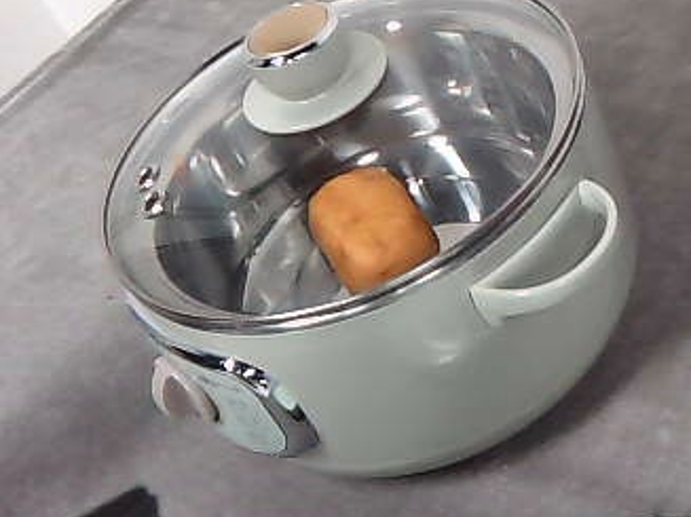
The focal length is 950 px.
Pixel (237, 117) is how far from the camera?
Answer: about 507 mm
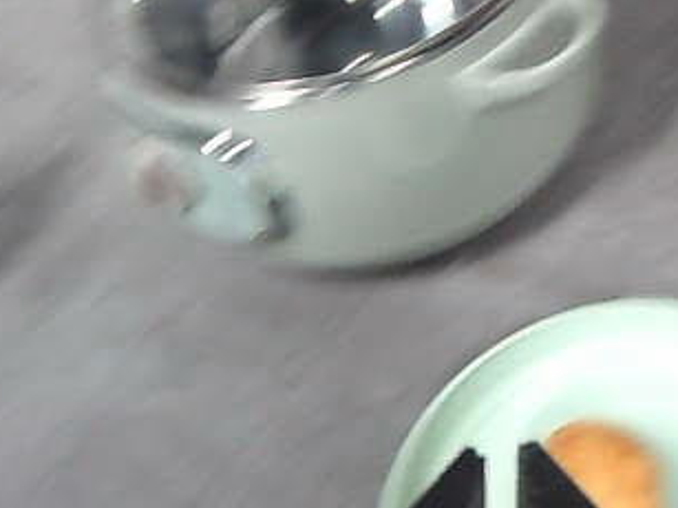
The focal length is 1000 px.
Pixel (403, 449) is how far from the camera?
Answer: about 433 mm
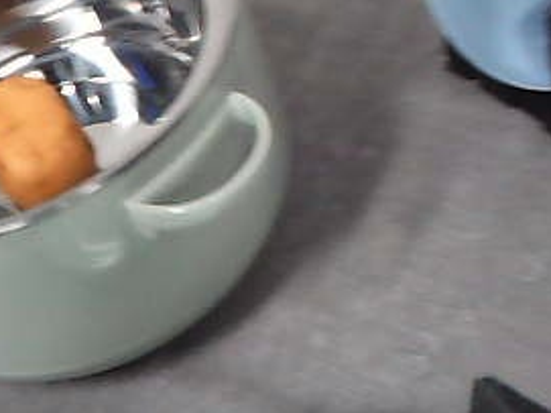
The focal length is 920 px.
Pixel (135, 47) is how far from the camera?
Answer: about 514 mm
